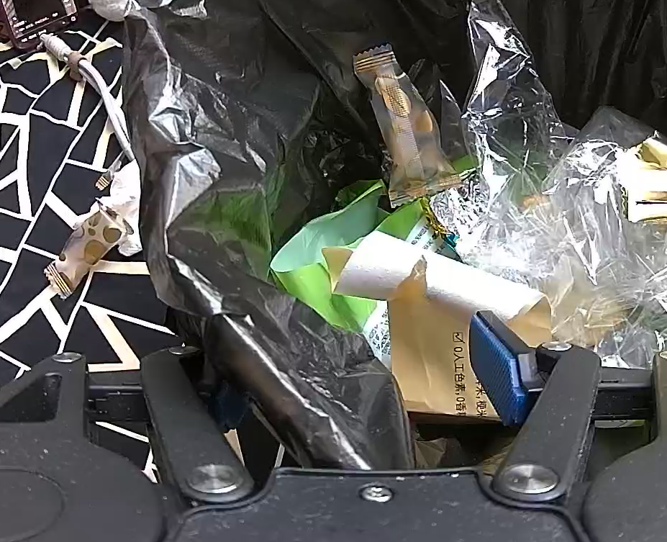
The spot at pixel [6, 80] or the spot at pixel [603, 95]: which one is farther away from the camera?
The spot at pixel [6, 80], by depth.

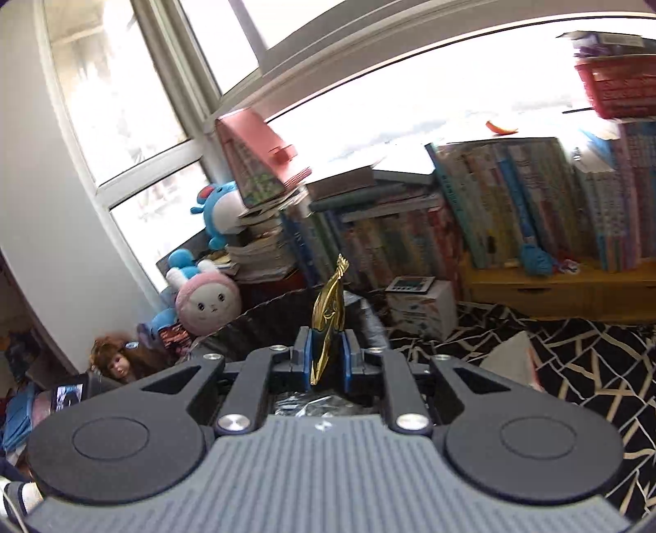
The spot at pixel [273, 35] or the spot at pixel [578, 342]: which one is farther away from the camera?
The spot at pixel [273, 35], by depth.

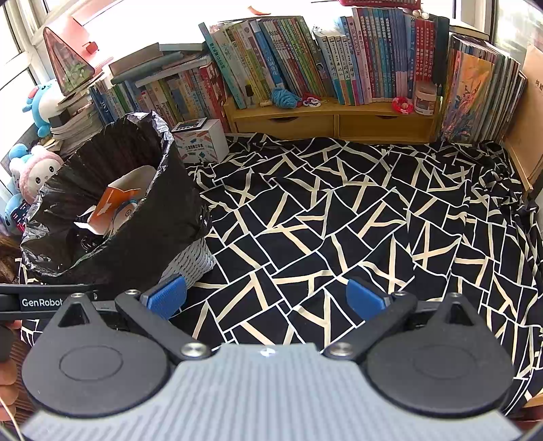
The spot at pixel [120, 224] or the spot at pixel [256, 7]: which one is farther away from the camera?
The spot at pixel [256, 7], by depth.

